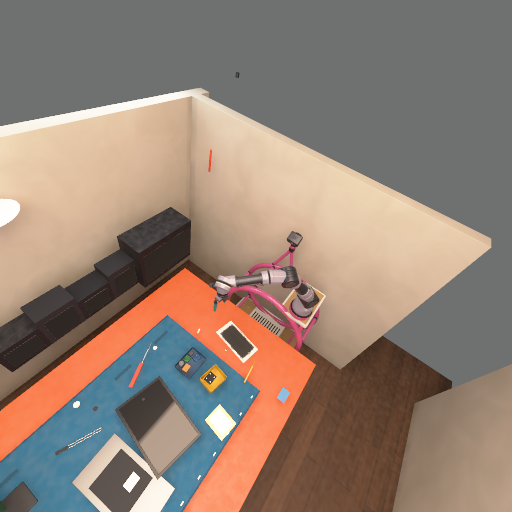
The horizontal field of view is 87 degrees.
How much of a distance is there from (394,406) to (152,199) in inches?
123.02

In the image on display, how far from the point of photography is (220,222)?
2690 mm

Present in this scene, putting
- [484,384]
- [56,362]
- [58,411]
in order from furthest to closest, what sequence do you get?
[56,362]
[484,384]
[58,411]

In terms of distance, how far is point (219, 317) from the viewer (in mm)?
2199

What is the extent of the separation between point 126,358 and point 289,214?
1.587 metres

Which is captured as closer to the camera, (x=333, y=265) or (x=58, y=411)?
(x=58, y=411)

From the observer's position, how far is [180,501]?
4.665 ft

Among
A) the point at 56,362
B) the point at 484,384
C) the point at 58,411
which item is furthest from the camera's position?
the point at 56,362

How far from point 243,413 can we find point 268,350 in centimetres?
48.4

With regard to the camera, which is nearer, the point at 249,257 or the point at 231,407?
the point at 231,407

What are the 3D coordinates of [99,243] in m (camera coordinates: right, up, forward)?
(-1.232, 0.098, 2.098)

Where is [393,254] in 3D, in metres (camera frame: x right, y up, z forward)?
(0.940, 0.010, 1.822)

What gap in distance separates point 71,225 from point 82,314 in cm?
63.2

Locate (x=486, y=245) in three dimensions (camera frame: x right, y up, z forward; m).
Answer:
(1.281, 0.058, 1.482)

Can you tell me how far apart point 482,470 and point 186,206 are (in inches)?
120.87

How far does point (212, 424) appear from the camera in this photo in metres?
1.678

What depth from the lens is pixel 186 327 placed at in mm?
2085

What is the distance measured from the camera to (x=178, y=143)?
221.1 centimetres

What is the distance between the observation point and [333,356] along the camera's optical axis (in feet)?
9.294

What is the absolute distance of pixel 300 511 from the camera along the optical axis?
2064 mm

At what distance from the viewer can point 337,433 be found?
2.475 metres

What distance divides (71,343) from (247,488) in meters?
1.983

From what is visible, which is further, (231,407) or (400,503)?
(400,503)
